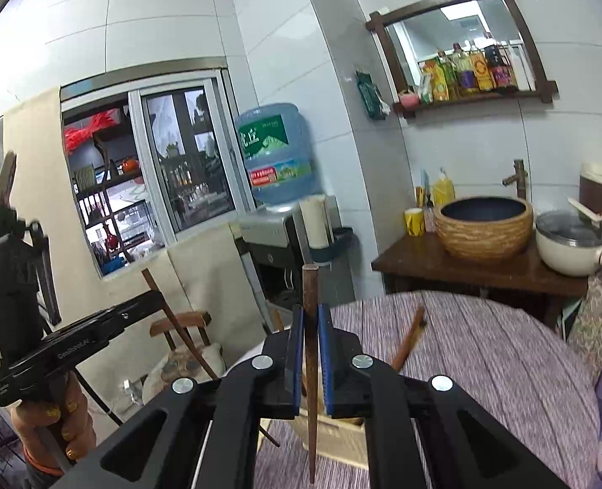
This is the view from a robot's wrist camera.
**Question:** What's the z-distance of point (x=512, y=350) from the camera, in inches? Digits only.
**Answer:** 13.7

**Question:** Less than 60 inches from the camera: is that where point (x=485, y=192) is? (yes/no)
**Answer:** Yes

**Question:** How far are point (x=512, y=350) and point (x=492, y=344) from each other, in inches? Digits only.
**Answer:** 2.0

